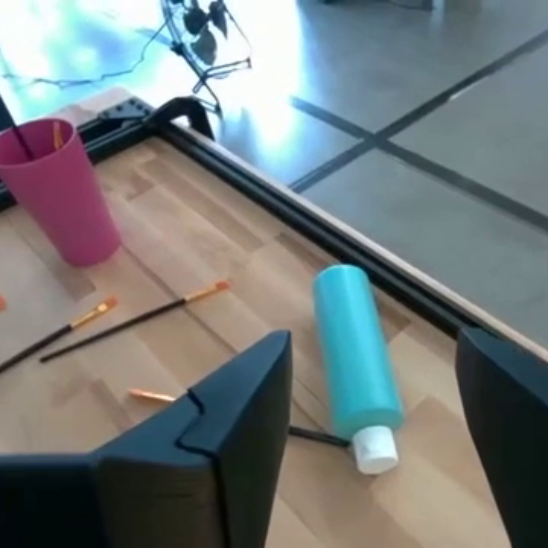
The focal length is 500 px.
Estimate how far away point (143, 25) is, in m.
3.173
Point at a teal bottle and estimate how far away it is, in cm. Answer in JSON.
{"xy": [356, 353], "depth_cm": 35.5}
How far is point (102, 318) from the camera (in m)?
0.453
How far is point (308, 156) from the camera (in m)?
2.079
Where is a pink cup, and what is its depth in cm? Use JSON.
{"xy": [60, 191], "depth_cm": 43.7}
